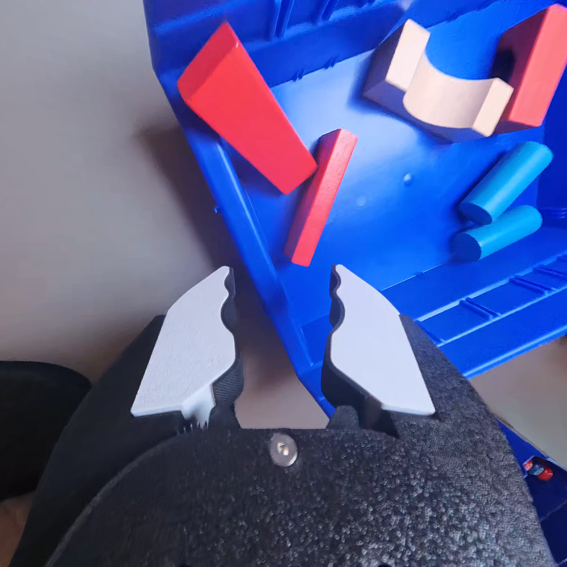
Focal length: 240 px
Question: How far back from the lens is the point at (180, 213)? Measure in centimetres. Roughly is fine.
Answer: approx. 17 cm

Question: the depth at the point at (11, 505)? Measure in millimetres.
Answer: approx. 211 mm

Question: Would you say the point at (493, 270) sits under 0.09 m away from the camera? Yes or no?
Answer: no

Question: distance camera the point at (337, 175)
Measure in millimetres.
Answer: approx. 158 mm

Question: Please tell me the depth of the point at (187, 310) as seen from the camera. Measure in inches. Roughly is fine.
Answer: approx. 4 in

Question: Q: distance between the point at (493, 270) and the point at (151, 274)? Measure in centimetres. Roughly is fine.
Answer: approx. 29 cm

